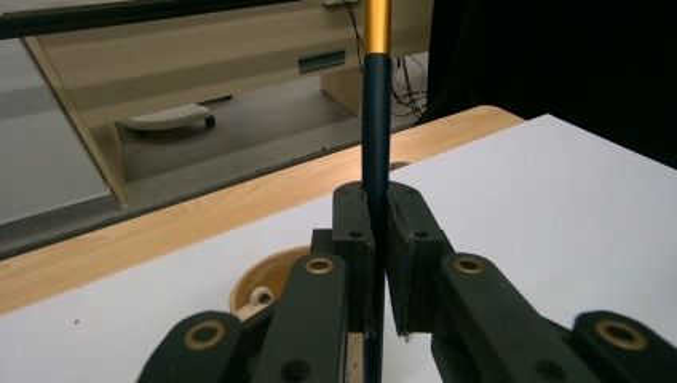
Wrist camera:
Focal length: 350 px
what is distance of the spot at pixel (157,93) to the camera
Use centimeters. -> Looks like 118.3 centimeters.
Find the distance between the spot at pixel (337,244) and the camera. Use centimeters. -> 7.5 centimeters or so.
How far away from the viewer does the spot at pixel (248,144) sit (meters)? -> It's roughly 1.636 meters from the lens.
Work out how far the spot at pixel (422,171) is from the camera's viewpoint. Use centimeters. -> Maybe 40.0 centimeters.
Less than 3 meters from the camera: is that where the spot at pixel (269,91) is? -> yes
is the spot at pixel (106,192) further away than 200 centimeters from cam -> no
